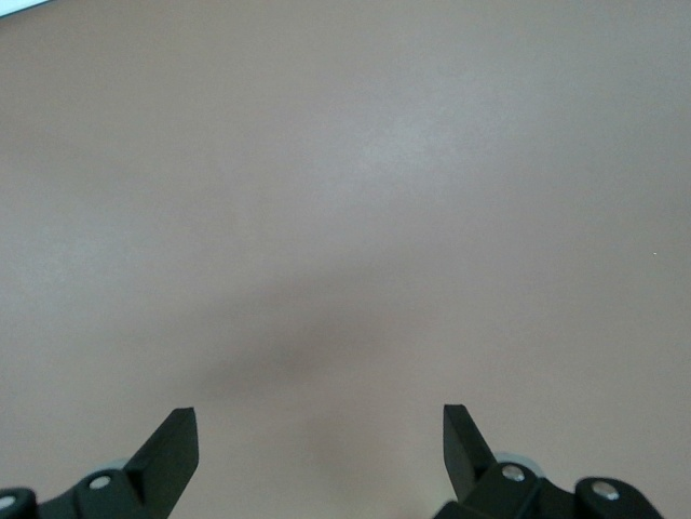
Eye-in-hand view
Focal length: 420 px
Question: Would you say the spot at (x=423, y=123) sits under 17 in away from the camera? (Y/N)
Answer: N.

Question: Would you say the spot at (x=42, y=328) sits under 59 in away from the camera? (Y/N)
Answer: Y.

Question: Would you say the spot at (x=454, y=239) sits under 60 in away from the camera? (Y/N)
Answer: Y.

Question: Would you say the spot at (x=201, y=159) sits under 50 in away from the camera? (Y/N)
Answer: Y.

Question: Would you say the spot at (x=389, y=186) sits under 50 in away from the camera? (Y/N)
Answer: Y.

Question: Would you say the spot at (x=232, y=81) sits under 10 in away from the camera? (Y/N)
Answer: N.

